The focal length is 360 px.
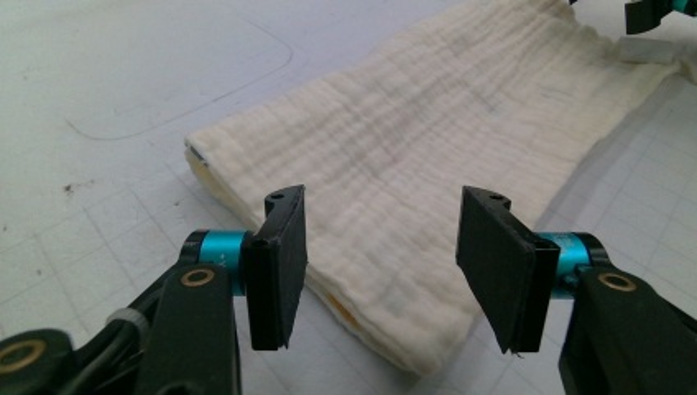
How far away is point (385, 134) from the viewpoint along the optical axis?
187 mm

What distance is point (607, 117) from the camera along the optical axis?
0.731ft

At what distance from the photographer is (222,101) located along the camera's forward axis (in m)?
0.210

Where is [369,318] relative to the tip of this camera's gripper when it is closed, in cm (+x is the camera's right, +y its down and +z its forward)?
(-0.3, 3.7, 1.4)

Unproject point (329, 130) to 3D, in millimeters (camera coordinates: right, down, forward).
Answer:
(-8, -32, 173)

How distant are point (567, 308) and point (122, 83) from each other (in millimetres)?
262

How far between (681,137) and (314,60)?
9.26 inches

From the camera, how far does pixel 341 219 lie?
0.156 meters

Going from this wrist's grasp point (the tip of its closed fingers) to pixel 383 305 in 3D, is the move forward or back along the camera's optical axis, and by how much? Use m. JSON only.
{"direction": "forward", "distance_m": 0.019}

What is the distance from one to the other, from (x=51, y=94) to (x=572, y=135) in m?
0.308

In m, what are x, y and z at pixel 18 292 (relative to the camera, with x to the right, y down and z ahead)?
(-0.119, 0.035, 0.128)

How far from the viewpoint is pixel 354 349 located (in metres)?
0.122

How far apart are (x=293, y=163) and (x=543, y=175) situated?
0.424ft

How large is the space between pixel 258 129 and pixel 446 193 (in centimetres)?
9.3

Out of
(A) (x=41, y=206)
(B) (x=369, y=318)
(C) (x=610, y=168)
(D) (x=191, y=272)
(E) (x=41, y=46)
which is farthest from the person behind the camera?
(E) (x=41, y=46)

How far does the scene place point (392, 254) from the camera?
0.147 meters

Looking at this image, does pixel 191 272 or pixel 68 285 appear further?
pixel 68 285

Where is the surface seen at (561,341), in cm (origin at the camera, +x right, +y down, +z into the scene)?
(7.8, 5.3, 12.8)

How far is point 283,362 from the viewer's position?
11.8 cm

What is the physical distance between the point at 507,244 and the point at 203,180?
132mm

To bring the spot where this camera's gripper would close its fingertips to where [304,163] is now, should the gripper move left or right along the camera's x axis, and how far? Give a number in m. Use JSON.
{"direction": "left", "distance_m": 0.030}

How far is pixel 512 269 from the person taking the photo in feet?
0.240

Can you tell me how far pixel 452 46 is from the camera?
225mm

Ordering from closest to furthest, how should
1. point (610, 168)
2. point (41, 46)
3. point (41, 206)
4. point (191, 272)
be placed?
point (191, 272)
point (41, 206)
point (610, 168)
point (41, 46)

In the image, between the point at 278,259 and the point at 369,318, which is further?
the point at 369,318

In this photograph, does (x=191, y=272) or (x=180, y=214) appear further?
(x=180, y=214)

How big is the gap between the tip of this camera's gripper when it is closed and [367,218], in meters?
0.046
